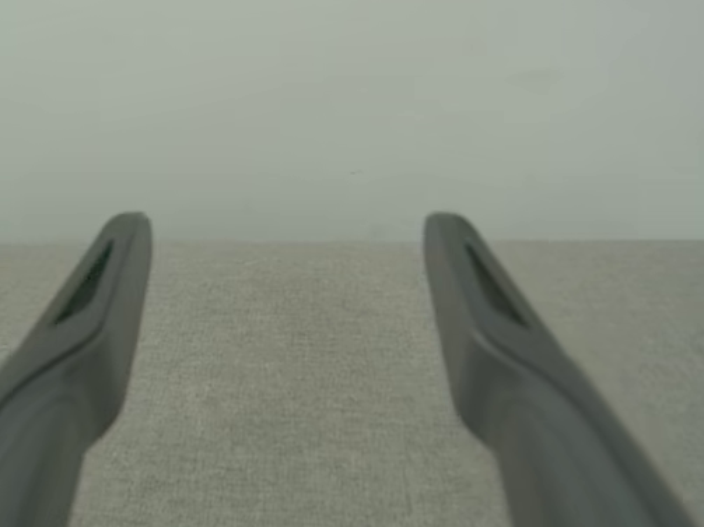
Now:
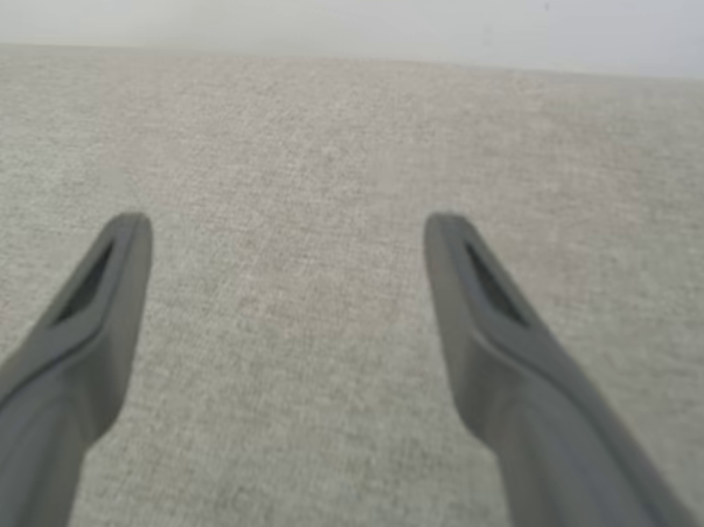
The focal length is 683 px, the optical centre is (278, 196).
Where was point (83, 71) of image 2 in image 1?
out of view
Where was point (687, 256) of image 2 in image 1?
[304, 362]
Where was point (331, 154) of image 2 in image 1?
hidden
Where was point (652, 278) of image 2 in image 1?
[283, 377]
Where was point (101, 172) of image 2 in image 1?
out of view
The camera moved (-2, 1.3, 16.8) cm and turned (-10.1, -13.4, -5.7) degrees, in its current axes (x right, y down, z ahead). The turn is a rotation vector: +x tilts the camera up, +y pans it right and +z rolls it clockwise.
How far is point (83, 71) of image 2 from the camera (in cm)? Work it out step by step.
Same point in image 1: out of view, so can't triangulate
Depth ≈ 35.4 cm
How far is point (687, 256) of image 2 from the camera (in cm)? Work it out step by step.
Same point in image 1: (304, 362)
Lens distortion: small
With the camera's turn undone = (304, 362) rotated by (10.1, 13.4, 5.7) degrees = (455, 251)
Parallax in x = 455 − 687 = -232 px
Pixels from centre = 455 − 278 = 177 px
Depth = (focal length × move right − pixels from centre × move ahead) / parallax = (683 × (-2) − 177 × 16.8) / (-232) = (-1366 − 2973.6) / (-232) = -4339.6 / (-232) = 18.7 cm
